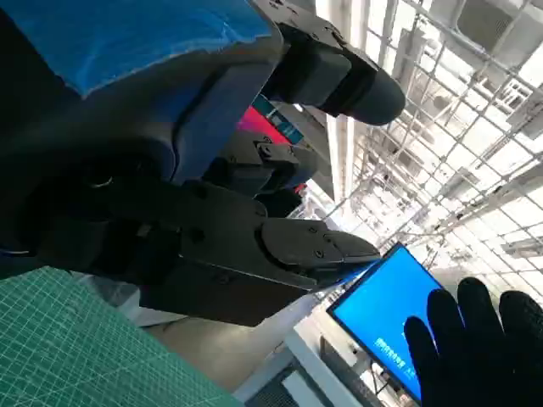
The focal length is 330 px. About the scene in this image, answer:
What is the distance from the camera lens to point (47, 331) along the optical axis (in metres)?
0.32

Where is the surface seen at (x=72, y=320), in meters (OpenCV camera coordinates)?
(-0.216, 0.126, 0.359)

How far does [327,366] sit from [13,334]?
2.795ft

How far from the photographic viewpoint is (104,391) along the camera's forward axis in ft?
1.06

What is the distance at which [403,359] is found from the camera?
3.590 feet

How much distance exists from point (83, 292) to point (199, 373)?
207mm

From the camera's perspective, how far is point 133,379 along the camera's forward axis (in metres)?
0.37

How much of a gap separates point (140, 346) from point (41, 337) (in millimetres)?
134

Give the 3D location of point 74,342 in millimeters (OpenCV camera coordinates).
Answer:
(-202, 141, 339)

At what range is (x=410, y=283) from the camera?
3.611ft

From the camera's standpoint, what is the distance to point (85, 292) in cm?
41.4

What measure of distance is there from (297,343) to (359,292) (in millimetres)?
263

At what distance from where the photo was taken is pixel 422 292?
3.627 feet

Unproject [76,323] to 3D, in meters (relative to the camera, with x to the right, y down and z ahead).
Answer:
(-0.213, 0.129, 0.362)

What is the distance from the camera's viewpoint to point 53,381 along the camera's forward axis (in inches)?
11.34

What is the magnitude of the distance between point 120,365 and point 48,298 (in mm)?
107

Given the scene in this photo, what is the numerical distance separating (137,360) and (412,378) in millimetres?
1017

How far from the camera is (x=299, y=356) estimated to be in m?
0.96
